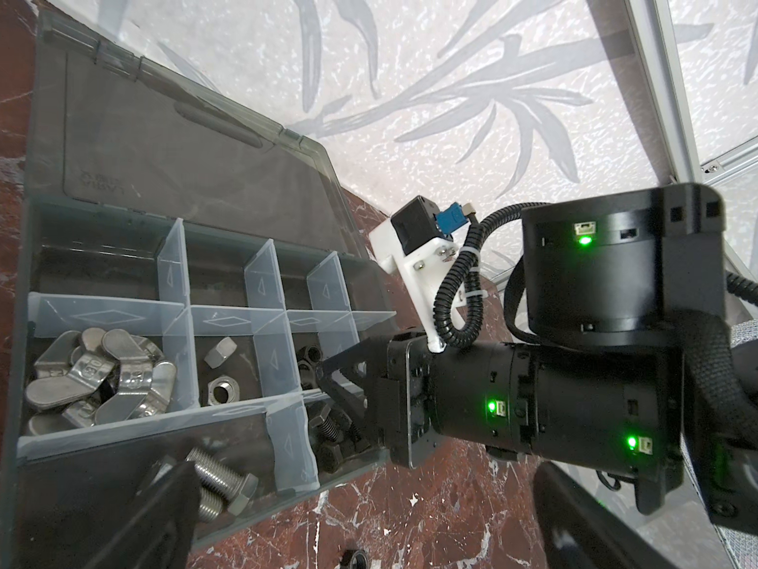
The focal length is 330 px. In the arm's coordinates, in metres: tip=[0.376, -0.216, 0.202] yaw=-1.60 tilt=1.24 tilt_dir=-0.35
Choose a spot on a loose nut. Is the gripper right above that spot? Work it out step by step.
Loose nut: at (353, 565)
Going straight down, the gripper lands at: (154, 530)
Error right in the image: about 0.162 m
Error up in the image: about -0.016 m
Image right, in the arm's axes = (cos(yaw), sin(yaw)) = (cos(-1.60), sin(-1.60)) = (-0.029, -1.000)
Image up, in the arm's axes = (-sin(yaw), cos(yaw)) = (1.000, -0.029)
Move = error right * image right + error up * image up = 0.162 * (-0.029, -1.000) + (-0.016) * (1.000, -0.029) = (-0.021, -0.162) m
Goal = tip + move = (0.376, -0.216) + (-0.021, -0.162) = (0.355, -0.378) m
Distance to move = sqrt((-0.021)^2 + (-0.162)^2) = 0.163 m
Lined up (within 0.02 m)? 0.163 >= 0.02, so no
